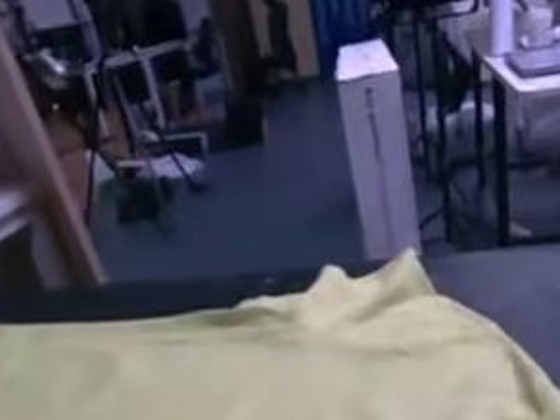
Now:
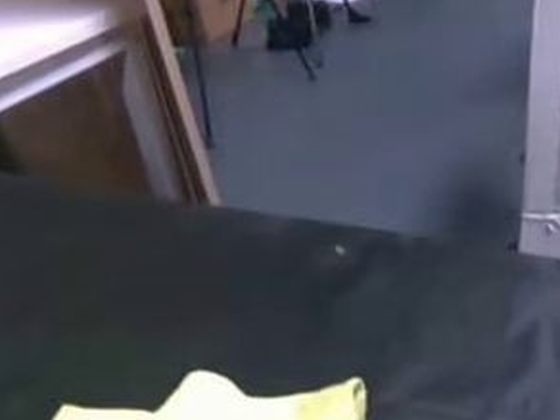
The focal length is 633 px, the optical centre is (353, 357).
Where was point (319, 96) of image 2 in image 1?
[176, 252]
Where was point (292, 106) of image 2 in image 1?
[153, 264]
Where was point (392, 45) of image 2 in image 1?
[231, 202]
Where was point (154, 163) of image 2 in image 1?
hidden
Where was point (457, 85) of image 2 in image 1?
[295, 224]
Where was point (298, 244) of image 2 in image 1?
[241, 281]
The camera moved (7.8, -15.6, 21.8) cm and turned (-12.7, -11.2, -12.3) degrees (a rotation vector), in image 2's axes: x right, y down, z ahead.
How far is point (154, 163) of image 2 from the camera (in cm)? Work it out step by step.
Same point in image 1: hidden, so can't triangulate
Depth by eye: about 117.1 cm
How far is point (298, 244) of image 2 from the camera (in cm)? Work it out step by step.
Same point in image 1: (241, 281)
Lens distortion: small
Without the rotation = (241, 281) rotated by (12.7, 11.2, 12.3) degrees = (398, 125)
Parallax in y = 125 - 244 = -119 px
Pixels from centre = 125 - 357 = -232 px
Depth = (focal length * move down - pixels from centre * move ahead) / parallax = (633 * (-15.6) - (-232) * 21.8) / (-119) = (-9874.8 - (-5057.6)) / (-119) = -4817.2 / (-119) = 40.5 cm
